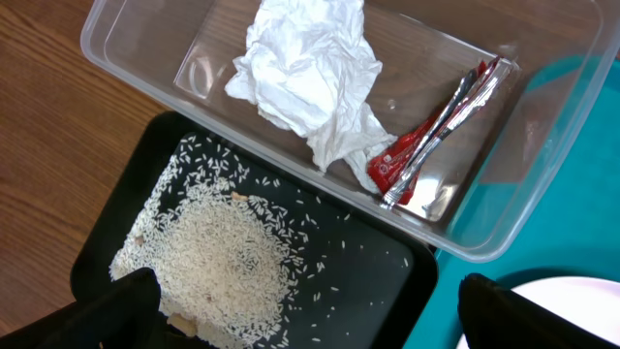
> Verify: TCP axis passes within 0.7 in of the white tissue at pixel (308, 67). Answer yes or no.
No.
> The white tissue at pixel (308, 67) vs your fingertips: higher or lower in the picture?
The white tissue at pixel (308, 67) is higher in the picture.
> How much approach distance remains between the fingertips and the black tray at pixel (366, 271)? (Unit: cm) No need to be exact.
To be level with the black tray at pixel (366, 271), the gripper must still advance 14 cm.
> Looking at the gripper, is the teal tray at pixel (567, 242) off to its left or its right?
For alignment with the teal tray at pixel (567, 242), the direction of travel is right.
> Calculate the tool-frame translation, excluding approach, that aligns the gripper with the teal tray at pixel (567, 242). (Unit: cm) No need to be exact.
Aligning the claw with the teal tray at pixel (567, 242) in the end effector's frame takes 21 cm right and 9 cm down.
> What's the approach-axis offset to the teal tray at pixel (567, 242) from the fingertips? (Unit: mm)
In the pointing direction, the distance still to close between the jaws and the teal tray at pixel (567, 242) is 138 mm.
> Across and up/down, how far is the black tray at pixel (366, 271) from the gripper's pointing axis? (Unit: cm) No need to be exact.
Aligning the claw with the black tray at pixel (366, 271) in the gripper's own frame takes 5 cm right and 13 cm down.
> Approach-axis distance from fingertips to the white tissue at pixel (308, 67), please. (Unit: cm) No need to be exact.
The axial distance from the jaws to the white tissue at pixel (308, 67) is 21 cm.
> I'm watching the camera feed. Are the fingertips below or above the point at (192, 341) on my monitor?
The fingertips appear above the point at (192, 341) in the picture.
